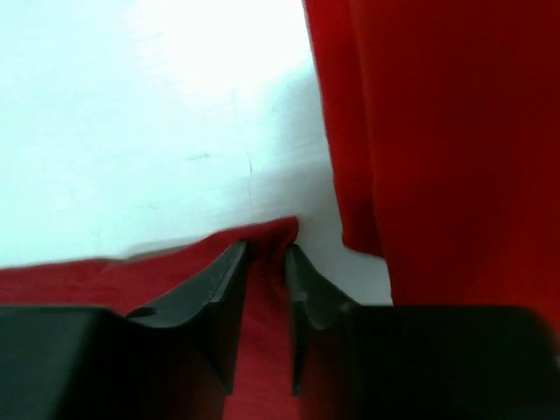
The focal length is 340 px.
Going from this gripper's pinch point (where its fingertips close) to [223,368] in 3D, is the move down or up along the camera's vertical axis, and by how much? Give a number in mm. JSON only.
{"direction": "down", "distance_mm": 29}

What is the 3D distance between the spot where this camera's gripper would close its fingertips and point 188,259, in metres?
0.039

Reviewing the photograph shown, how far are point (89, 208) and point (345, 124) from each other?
13.0 cm

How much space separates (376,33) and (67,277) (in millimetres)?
183

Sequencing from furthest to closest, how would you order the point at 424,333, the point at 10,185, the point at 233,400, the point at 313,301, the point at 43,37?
the point at 233,400, the point at 10,185, the point at 43,37, the point at 313,301, the point at 424,333

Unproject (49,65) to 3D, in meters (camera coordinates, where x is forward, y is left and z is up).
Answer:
(0.141, 0.096, 0.063)

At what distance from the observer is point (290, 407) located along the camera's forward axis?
7.45 inches

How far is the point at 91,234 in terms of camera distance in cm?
17.1

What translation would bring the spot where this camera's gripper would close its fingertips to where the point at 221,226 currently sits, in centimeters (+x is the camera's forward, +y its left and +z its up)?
(0.7, 2.0, 1.2)

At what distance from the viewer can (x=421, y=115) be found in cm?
9.2

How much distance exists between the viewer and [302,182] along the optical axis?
0.463 ft

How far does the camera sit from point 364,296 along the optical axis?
15.7 cm

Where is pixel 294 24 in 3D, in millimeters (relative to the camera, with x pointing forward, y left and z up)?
(119, -5, 67)

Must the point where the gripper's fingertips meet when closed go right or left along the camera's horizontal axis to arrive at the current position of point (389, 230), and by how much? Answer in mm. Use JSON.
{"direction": "right", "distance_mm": 40}

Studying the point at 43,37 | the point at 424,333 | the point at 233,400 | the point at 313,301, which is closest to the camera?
the point at 424,333

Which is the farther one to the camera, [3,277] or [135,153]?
[3,277]

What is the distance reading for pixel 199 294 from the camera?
8.9cm

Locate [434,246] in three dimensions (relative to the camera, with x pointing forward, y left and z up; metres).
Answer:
(0.102, -0.046, -0.009)

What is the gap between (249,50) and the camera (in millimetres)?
125

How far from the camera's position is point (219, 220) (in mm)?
155

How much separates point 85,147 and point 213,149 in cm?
6.1

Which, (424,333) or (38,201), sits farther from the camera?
(38,201)

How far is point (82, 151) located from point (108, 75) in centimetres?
3.8

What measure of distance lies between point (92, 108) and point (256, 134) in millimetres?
73

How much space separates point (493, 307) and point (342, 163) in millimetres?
82

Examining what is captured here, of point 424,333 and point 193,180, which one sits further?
point 193,180

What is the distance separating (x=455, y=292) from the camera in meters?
0.105
